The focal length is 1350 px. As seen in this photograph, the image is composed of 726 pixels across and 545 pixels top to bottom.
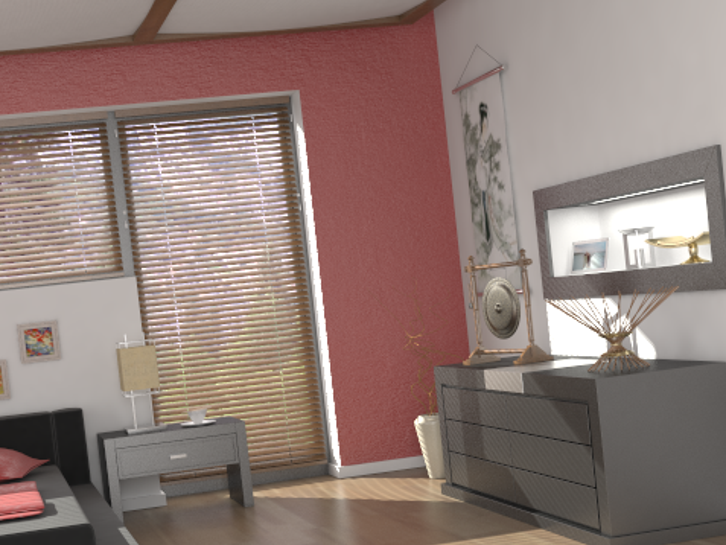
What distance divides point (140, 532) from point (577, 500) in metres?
2.17

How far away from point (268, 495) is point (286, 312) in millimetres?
1070

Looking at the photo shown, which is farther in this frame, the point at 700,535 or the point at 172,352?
the point at 172,352

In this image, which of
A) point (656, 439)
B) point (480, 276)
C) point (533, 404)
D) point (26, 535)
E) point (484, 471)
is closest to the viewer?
point (26, 535)

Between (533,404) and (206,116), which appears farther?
(206,116)

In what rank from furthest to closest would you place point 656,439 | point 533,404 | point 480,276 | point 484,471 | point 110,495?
point 480,276, point 110,495, point 484,471, point 533,404, point 656,439

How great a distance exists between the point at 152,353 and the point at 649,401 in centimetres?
273

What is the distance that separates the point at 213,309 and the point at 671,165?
2.92 m

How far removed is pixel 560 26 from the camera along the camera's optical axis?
6056mm

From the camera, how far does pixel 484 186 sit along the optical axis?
7026 mm

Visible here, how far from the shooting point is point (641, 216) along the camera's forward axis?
605 centimetres

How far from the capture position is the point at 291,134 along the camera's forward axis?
7494mm

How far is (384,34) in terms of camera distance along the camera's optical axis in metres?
7.45

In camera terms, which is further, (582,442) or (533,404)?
(533,404)

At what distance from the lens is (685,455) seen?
4.84 m

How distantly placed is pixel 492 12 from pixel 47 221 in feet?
8.25

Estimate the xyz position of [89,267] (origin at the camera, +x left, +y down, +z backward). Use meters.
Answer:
(1.46, -0.03, -7.11)

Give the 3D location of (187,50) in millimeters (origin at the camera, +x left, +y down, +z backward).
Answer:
(925, -1165, -7144)

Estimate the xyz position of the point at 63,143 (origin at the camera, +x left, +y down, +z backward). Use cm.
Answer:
(161, -69, -717)

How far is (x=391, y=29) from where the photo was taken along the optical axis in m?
7.46

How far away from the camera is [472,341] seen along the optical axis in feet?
24.5

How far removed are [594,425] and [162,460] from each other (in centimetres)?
247

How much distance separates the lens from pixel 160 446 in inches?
255
